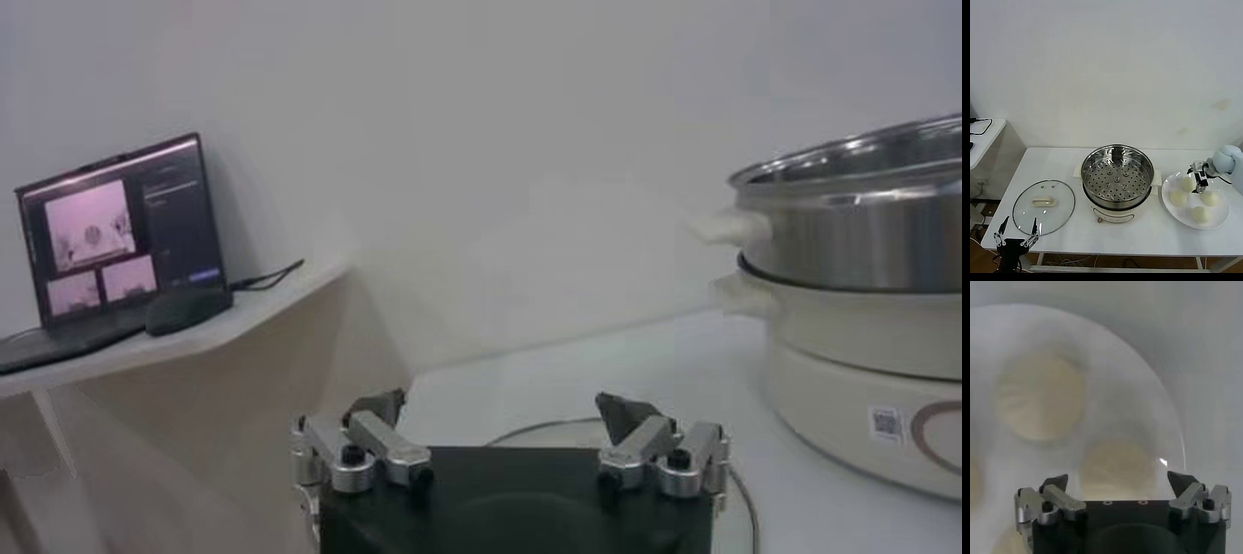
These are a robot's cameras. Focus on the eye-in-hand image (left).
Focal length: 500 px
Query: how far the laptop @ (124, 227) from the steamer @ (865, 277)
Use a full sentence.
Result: Measured in 3D, the distance from the laptop @ (124, 227) to the steamer @ (865, 277) is 0.970 meters.
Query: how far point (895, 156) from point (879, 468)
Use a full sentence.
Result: Measured in 3D, the distance from point (895, 156) to point (879, 468) is 0.298 meters.
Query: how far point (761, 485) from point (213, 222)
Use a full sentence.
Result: Measured in 3D, the distance from point (761, 485) to point (213, 222) is 0.797 meters.
